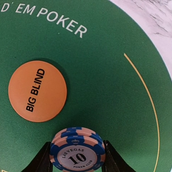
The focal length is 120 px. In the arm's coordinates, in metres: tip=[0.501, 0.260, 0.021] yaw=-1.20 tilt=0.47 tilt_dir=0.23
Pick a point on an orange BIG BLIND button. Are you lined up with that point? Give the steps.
Orange BIG BLIND button: at (37, 91)
Going straight down, the gripper lands at: (77, 147)
Error right in the picture ~ -0.031 m
Error up in the picture ~ 0.047 m
Picture right, in the arm's axes = (cos(yaw), sin(yaw)) = (cos(-1.20), sin(-1.20)) = (0.362, -0.932)
Picture up, in the arm's axes = (-sin(yaw), cos(yaw)) = (0.932, 0.362)
Move = error right * picture right + error up * picture up = -0.031 * (0.362, -0.932) + 0.047 * (0.932, 0.362) = (0.033, 0.046) m
Goal = tip + move = (0.501, 0.260) + (0.033, 0.046) = (0.534, 0.306) m
Distance to move = sqrt(0.033**2 + 0.046**2) = 0.057 m
Lined up (within 0.02 m)? 0.057 >= 0.02, so no
